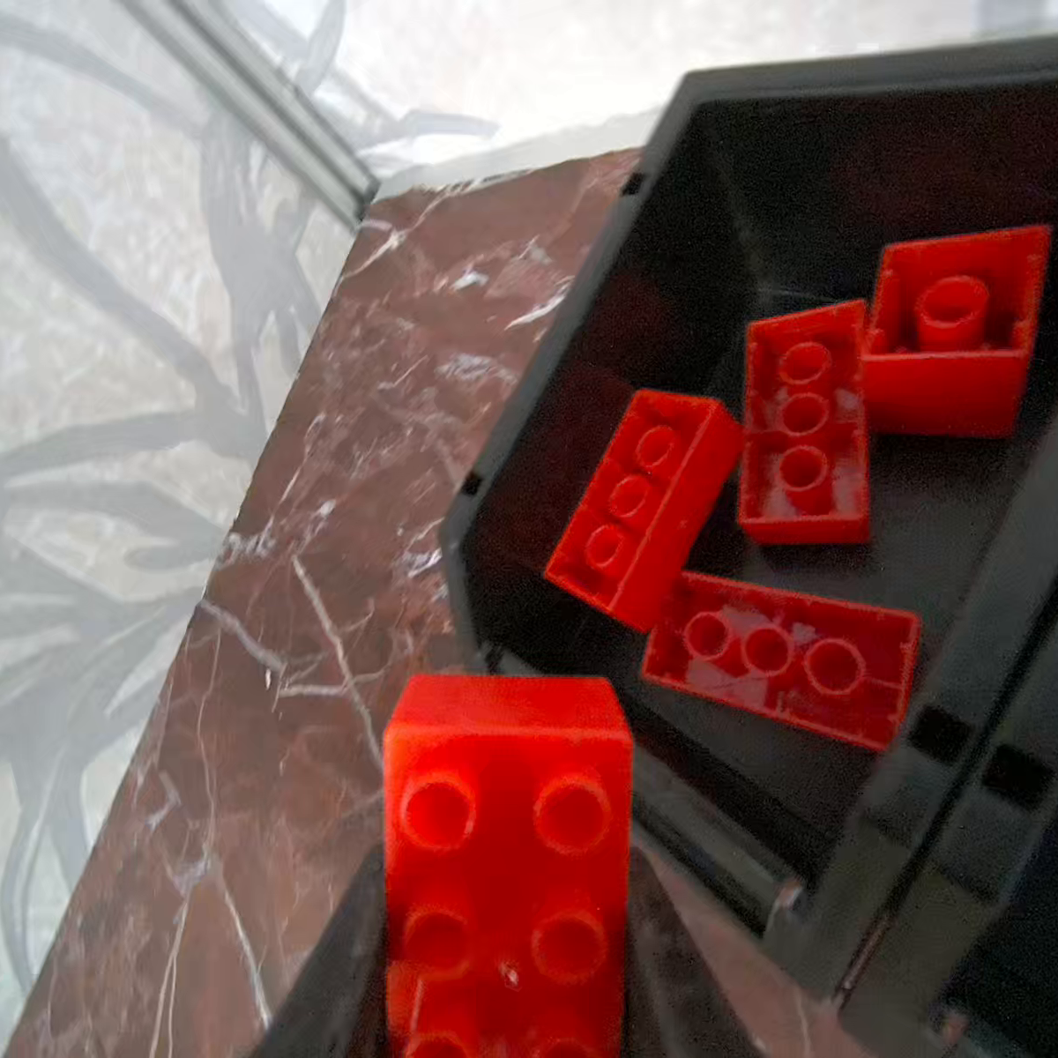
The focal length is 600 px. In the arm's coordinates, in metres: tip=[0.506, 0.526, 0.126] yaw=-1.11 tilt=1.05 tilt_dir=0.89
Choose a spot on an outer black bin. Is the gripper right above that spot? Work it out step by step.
Outer black bin: pixel (909, 146)
Spot straight below the gripper: (672, 860)
Error right in the picture: about 0.088 m
Error up in the picture: about 0.142 m
Picture right, in the arm's axes = (cos(yaw), sin(yaw)) = (cos(-1.11), sin(-1.11)) = (0.445, -0.896)
Picture up, in the arm's axes = (-sin(yaw), cos(yaw)) = (0.896, 0.445)
Move = error right * picture right + error up * picture up = 0.088 * (0.445, -0.896) + 0.142 * (0.896, 0.445) = (0.166, -0.016) m
Goal = tip + move = (0.506, 0.526) + (0.166, -0.016) = (0.672, 0.510) m
Distance to move = sqrt(0.166^2 + (-0.016)^2) = 0.167 m
Lined up (within 0.02 m)? 0.167 >= 0.02, so no
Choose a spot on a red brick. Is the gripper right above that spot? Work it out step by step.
Red brick: pixel (503, 825)
Spot straight below the gripper: (672, 860)
Error right in the picture: about 0.015 m (measured in the arm's xy plane; from this camera angle, the point appears left of the landing spot)
Error up in the picture: about 0.006 m
Picture right, in the arm's axes = (cos(yaw), sin(yaw)) = (cos(-1.11), sin(-1.11)) = (0.445, -0.896)
Picture up, in the arm's axes = (-sin(yaw), cos(yaw)) = (0.896, 0.445)
Move = error right * picture right + error up * picture up = 0.015 * (0.445, -0.896) + 0.006 * (0.896, 0.445) = (0.012, -0.011) m
Goal = tip + move = (0.506, 0.526) + (0.012, -0.011) = (0.518, 0.515) m
Distance to move = sqrt(0.012^2 + (-0.011)^2) = 0.016 m
Lined up (within 0.02 m)? 0.016 < 0.02, so yes
